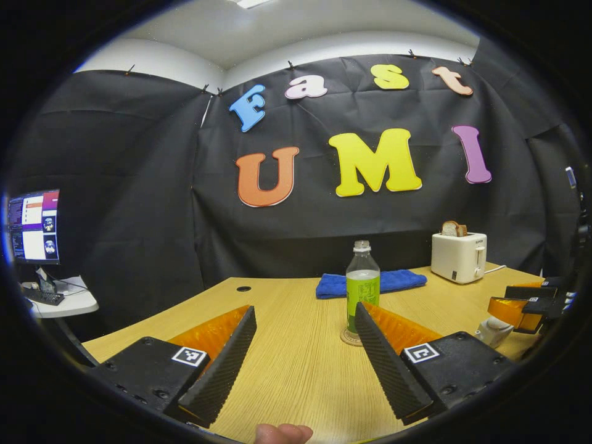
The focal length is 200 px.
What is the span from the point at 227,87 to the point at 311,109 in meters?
0.757

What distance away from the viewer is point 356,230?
664 mm

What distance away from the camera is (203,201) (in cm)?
86.3

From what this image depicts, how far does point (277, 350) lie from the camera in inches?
10.67

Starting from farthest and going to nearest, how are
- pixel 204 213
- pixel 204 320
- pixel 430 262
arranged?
pixel 204 213 > pixel 430 262 > pixel 204 320

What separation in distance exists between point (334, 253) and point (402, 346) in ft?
2.061

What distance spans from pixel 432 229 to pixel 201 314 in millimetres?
798

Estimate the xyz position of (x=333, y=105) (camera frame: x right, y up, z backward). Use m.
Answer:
(0.167, 0.605, -0.738)

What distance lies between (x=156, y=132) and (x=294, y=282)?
3.375 ft

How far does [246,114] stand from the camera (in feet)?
2.929

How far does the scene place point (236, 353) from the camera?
8.6 cm

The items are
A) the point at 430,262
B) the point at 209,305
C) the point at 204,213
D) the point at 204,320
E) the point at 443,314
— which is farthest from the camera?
the point at 204,213

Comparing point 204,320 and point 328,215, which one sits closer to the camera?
point 204,320

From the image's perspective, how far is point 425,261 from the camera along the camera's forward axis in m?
0.613

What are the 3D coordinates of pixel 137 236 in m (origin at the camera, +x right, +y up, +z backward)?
(-0.659, -0.063, -0.623)

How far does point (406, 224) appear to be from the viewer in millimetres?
615

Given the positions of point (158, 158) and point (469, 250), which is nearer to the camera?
point (469, 250)

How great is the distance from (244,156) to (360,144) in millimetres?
515

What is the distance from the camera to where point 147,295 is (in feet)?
1.986

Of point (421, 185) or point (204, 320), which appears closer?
point (204, 320)

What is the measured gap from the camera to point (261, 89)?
35.26 inches

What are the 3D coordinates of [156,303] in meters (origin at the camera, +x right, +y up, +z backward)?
(-0.610, -0.392, -0.626)

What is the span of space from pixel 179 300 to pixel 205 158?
2.590 ft
